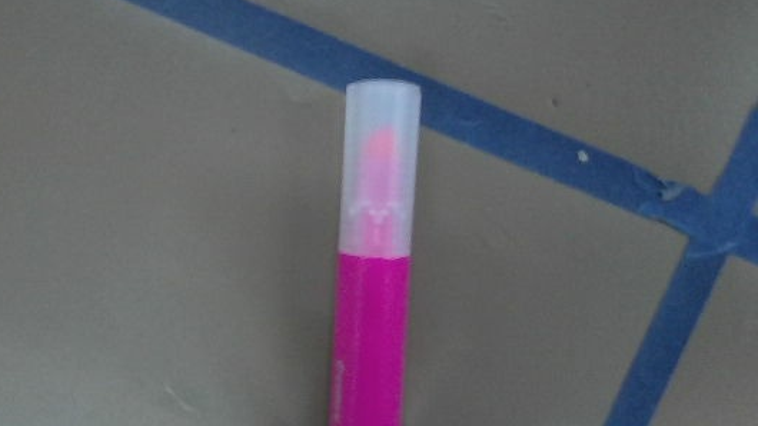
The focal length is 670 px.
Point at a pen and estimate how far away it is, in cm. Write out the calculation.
Pixel: (381, 106)
Endpoints: (333, 343), (404, 347)
Size in pixels = sqrt((404 - 333)**2 + (347 - 343)**2) = 71 px
Actual size ~ 1.5 cm
Depth = focal length * actual size / size in pixels = 670 * 1.5 / 71 = 14.2 cm
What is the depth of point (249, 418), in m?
0.153
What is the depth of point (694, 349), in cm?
15.2
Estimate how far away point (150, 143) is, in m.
0.146
